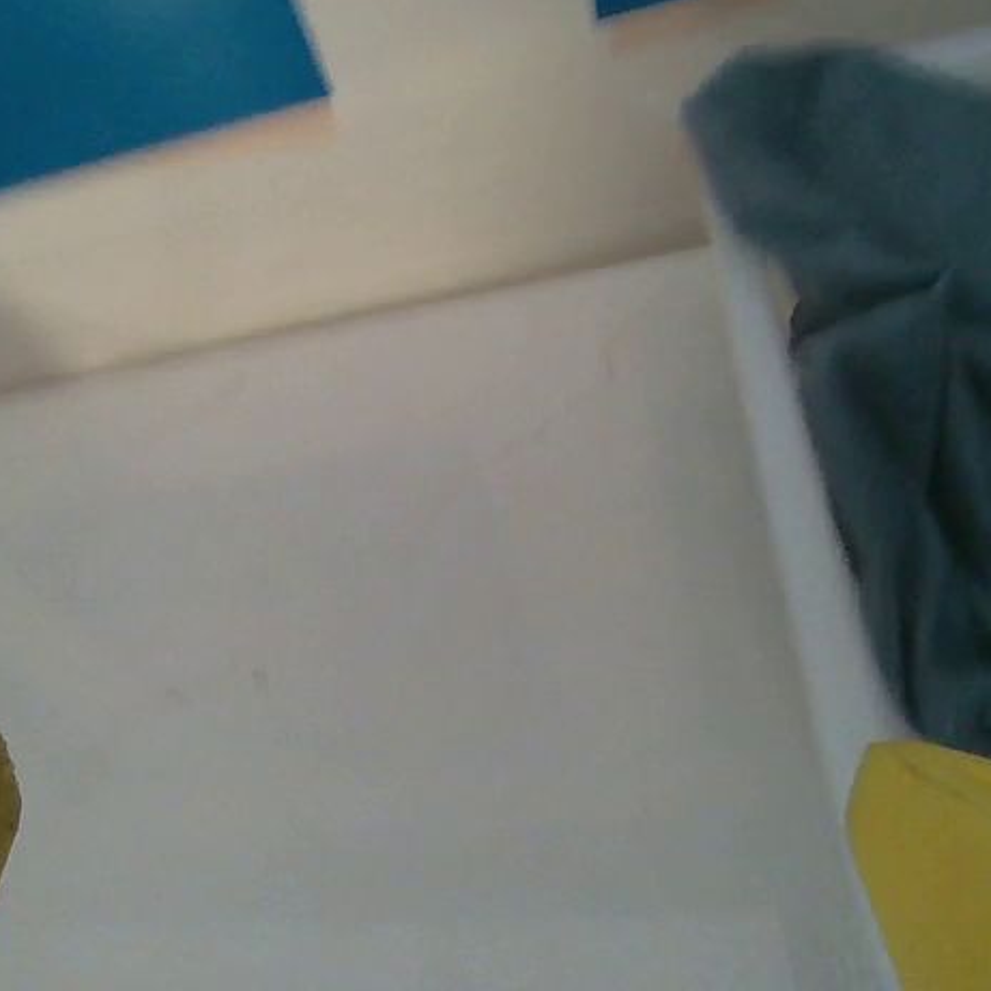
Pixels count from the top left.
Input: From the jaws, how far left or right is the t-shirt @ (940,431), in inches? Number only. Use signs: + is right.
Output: 6.2
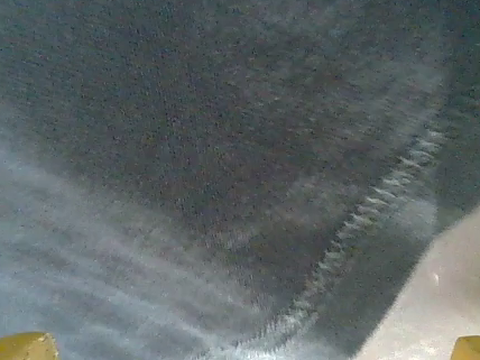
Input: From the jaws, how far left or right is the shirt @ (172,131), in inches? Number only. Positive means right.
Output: -0.5
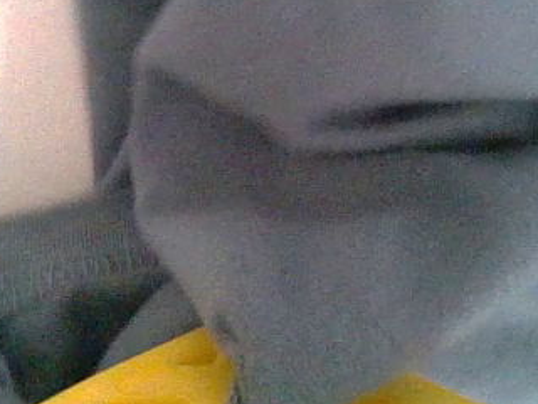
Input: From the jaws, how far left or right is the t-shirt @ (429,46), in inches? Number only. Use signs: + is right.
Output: 1.0
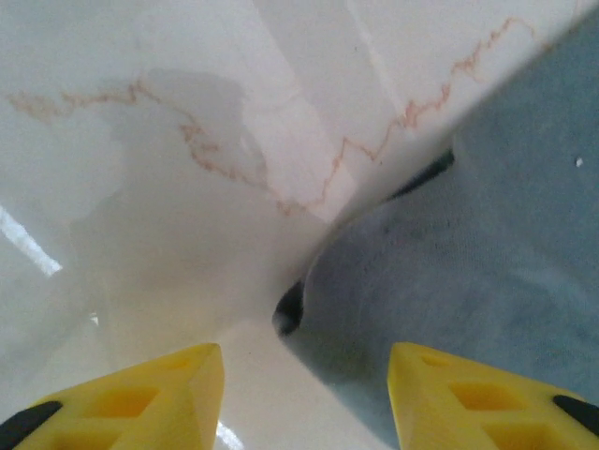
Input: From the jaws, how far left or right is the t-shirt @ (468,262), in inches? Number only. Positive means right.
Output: 2.1
